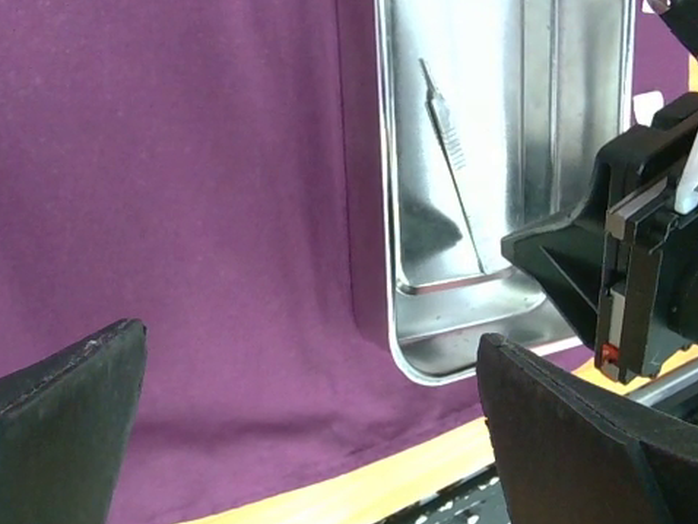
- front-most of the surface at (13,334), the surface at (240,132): surface at (13,334)
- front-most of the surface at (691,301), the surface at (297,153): surface at (691,301)
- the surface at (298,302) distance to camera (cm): 27.8
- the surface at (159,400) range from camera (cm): 25.0
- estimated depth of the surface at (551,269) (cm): 27.4
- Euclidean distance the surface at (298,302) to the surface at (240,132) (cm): 8.5
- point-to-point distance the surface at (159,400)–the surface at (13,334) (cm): 6.7
